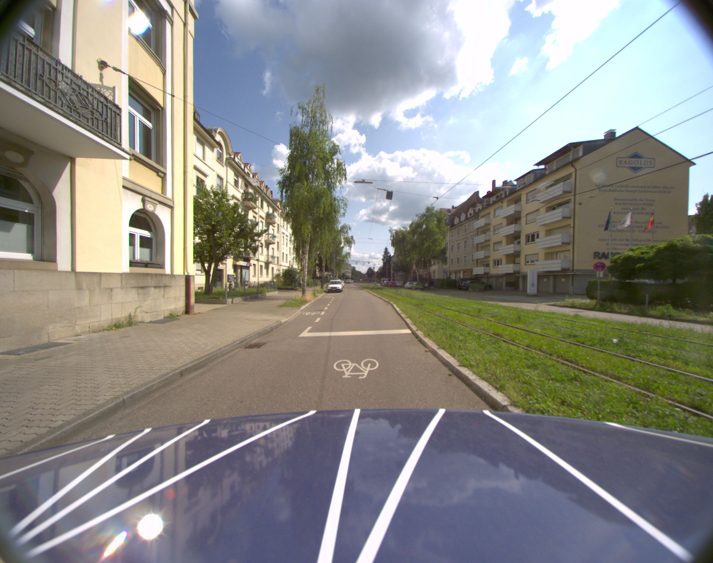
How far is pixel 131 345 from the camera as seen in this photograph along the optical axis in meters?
5.84

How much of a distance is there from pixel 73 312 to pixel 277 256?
39.8 meters

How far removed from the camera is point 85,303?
6.02 metres

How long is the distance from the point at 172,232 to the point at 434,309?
11.8 meters

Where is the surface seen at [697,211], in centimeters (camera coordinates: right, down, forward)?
(4241, -909, 3125)

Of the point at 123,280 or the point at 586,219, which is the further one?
the point at 586,219

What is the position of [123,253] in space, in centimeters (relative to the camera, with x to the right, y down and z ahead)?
(-672, -87, 718)

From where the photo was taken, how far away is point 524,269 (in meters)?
34.8

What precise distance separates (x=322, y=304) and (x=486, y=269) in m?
35.6

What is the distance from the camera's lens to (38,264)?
546 centimetres

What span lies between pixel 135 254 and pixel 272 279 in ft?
111

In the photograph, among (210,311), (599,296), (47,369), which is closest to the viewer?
(47,369)

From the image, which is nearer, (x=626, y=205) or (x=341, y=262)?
(x=626, y=205)

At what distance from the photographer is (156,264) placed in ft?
28.7

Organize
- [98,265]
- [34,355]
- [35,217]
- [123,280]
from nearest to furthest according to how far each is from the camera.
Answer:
1. [34,355]
2. [35,217]
3. [98,265]
4. [123,280]

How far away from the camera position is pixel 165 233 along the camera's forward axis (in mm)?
8840

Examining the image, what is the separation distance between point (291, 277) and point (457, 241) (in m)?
38.8

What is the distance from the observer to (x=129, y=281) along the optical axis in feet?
23.9

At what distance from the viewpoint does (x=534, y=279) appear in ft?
86.6

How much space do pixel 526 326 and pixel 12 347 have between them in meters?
12.8

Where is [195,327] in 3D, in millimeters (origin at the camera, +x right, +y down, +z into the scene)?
(-5204, 1387, 8001)

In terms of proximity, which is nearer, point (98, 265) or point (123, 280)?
point (98, 265)

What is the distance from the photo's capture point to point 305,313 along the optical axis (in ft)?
41.9
